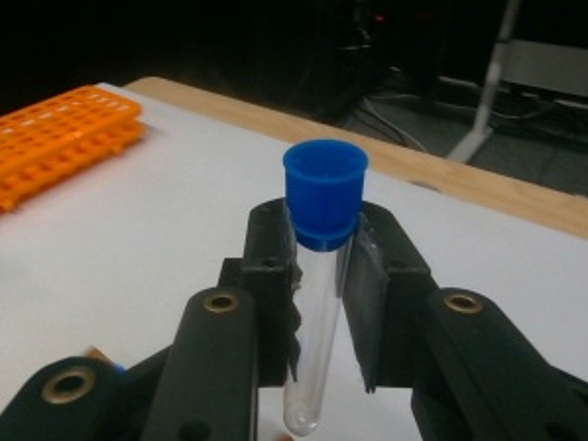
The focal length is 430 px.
**I need to know if the blue cap located at (327,189) is closer than 100 millimetres to the camera.
(A) No
(B) Yes**
B

**the spot at (531,134) or the spot at (101,290) nearer to camera
(A) the spot at (101,290)
(B) the spot at (531,134)**
A

**Relative to the camera, is the spot at (441,109) farther off than the spot at (411,292)?
(A) Yes
(B) No**
A

